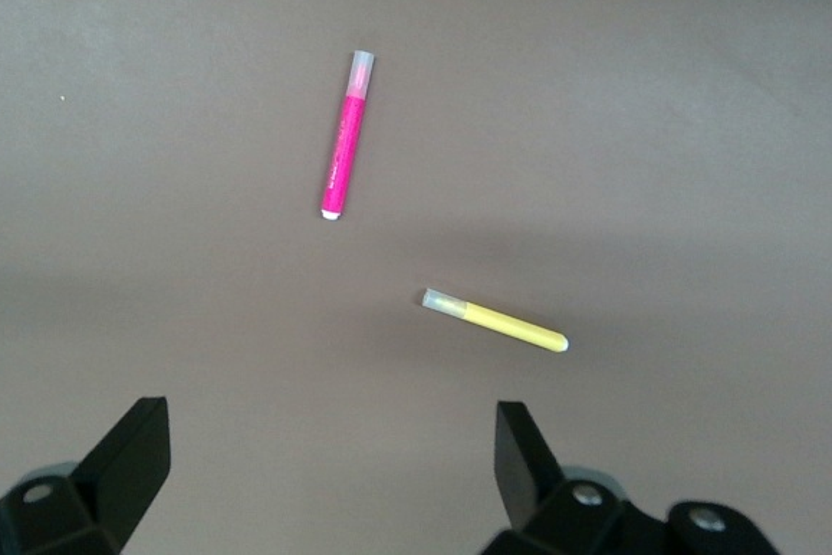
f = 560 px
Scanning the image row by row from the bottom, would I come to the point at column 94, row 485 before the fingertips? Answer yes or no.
Yes.
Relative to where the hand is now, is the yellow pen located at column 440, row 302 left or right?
right
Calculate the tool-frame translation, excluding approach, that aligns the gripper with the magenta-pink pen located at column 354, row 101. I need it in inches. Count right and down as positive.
-0.1, -4.5
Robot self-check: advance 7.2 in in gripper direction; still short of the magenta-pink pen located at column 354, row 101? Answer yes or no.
Yes.
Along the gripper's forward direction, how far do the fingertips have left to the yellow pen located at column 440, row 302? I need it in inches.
11.8
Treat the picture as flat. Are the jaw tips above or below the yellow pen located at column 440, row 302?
Below.
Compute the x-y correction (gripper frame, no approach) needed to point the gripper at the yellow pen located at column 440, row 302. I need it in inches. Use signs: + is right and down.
2.7, 2.0
